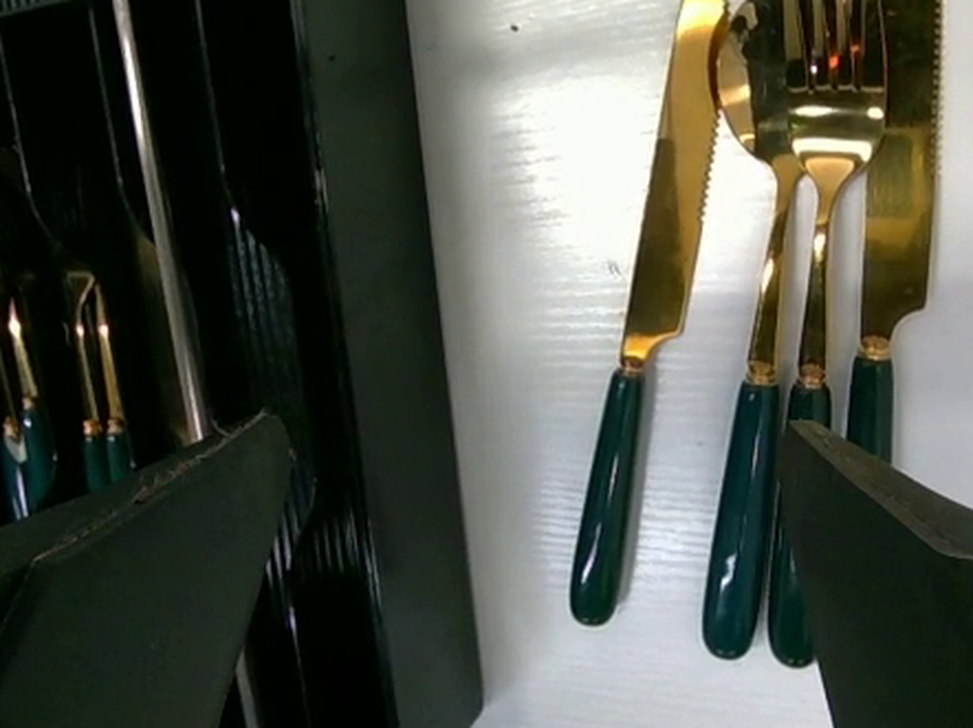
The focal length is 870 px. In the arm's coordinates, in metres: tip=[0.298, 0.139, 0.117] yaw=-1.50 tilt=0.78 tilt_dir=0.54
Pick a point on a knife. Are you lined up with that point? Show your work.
Knife: at (668, 245)
Spot straight below the gripper: (695, 329)
Offset right in the picture ≈ -0.007 m
Offset up in the picture ≈ 0.024 m
Picture right, in the arm's axes = (cos(yaw), sin(yaw)) = (cos(-1.50), sin(-1.50)) = (0.071, -0.997)
Picture up, in the arm's axes = (-sin(yaw), cos(yaw)) = (0.997, 0.071)
Move = offset right · picture right + offset up · picture up = -0.007 · (0.071, -0.997) + 0.024 · (0.997, 0.071) = (0.023, 0.009) m
Goal = tip + move = (0.298, 0.139) + (0.023, 0.009) = (0.321, 0.148) m
Distance to move = √(0.023² + 0.009²) = 0.025 m
Lined up (within 0.02 m)? 0.025 ≥ 0.02, so no
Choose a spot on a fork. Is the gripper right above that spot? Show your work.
Fork: at (835, 73)
Spot straight below the gripper: (695, 329)
Offset right in the picture ≈ 0.036 m
Offset up in the picture ≈ 0.067 m
Picture right, in the arm's axes = (cos(yaw), sin(yaw)) = (cos(-1.50), sin(-1.50)) = (0.071, -0.997)
Picture up, in the arm's axes = (-sin(yaw), cos(yaw)) = (0.997, 0.071)
Move = offset right · picture right + offset up · picture up = 0.036 · (0.071, -0.997) + 0.067 · (0.997, 0.071) = (0.069, -0.031) m
Goal = tip + move = (0.298, 0.139) + (0.069, -0.031) = (0.367, 0.108) m
Distance to move = √(0.069² + (-0.031)²) = 0.076 m
Lined up (within 0.02 m)? 0.076 ≥ 0.02, so no
